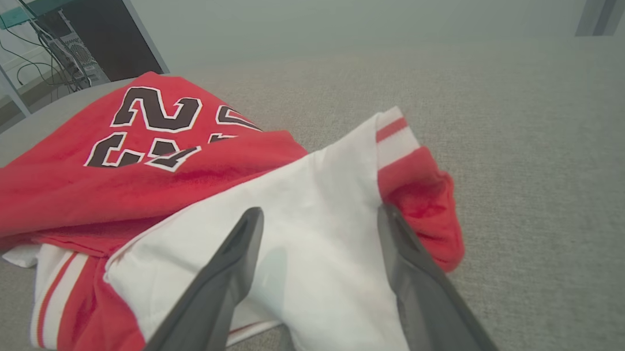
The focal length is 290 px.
- If I'm looking through this camera, how far away is the dark cabinet seen at column 104, row 40? Give it in cm.
- 99.1 cm
- Depth estimate for point column 23, row 185, please. Give it in cm.
- 18.6 cm
- Is it point column 337, row 256 or point column 133, row 92 that's closer to the camera?
- Point column 337, row 256
- Tell me how far into the scene the white sleeve seen at column 305, row 189 sits, measured from the camera. Give it in cm.
- 11.9 cm
- Camera-to-point column 544, row 192 range? Give it in cm.
- 13.9 cm
- Is it point column 14, row 70 or point column 505, row 56 that's closer to the camera?
- Point column 505, row 56
